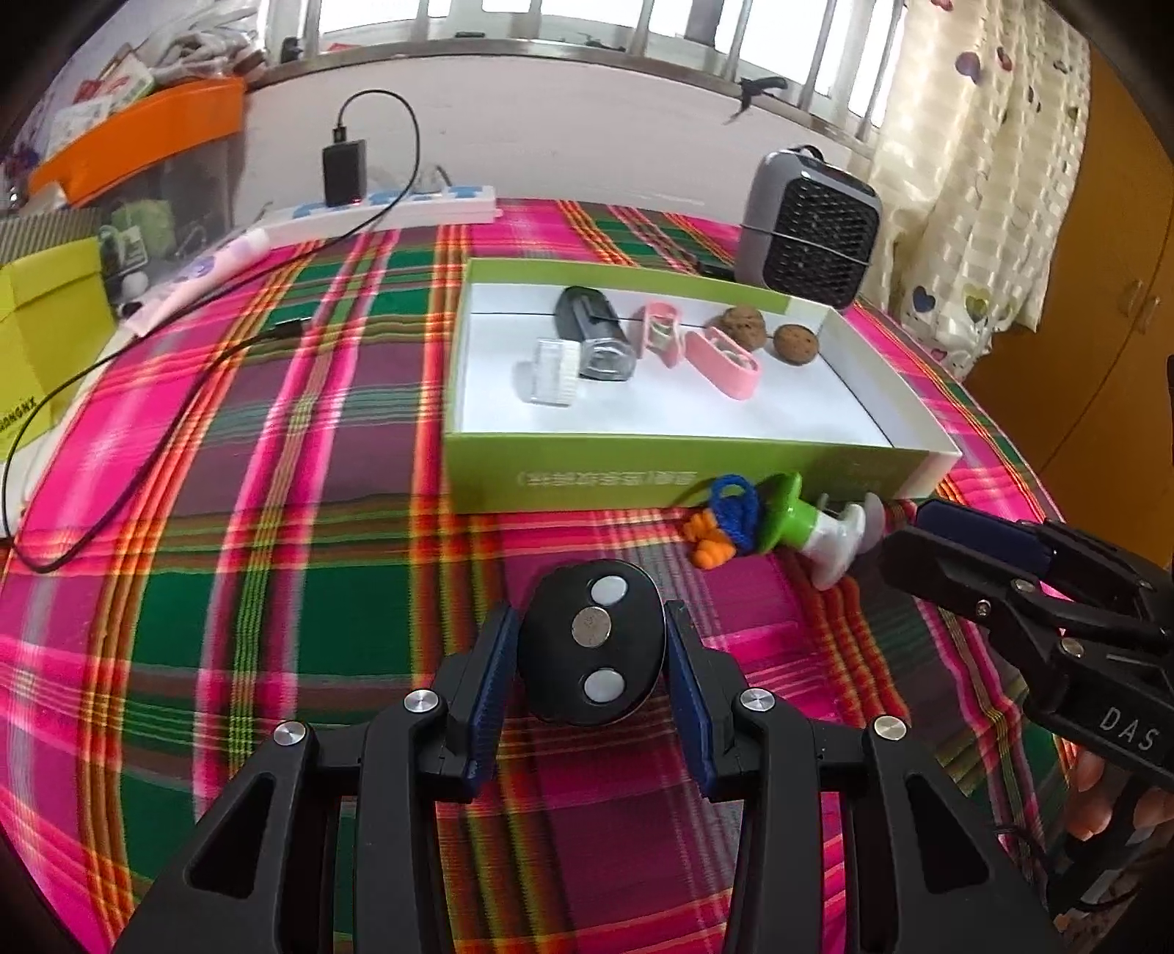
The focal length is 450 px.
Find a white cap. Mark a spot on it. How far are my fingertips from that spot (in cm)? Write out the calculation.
Where the fingertips would meet: pixel (586, 616), depth ≈ 13.1 cm
White cap: pixel (556, 359), depth ≈ 17.1 cm
Forward = object depth − fingertip depth = 17.1 − 13.1 = 4.0 cm
Right of the fingertips ≈ -1.2 cm
Down from the fingertips ≈ -9.0 cm
Straight-line distance = √(forward² + right² + down²) = √(4.0² + (-1.2)² + (-9.0)²) = 9.9 cm
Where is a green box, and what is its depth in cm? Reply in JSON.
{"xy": [841, 419], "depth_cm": 22.7}
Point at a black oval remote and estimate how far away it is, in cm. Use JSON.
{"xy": [593, 624], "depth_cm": 11.1}
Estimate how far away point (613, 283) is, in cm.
23.3
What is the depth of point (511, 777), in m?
0.099
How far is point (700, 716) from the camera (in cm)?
7.4
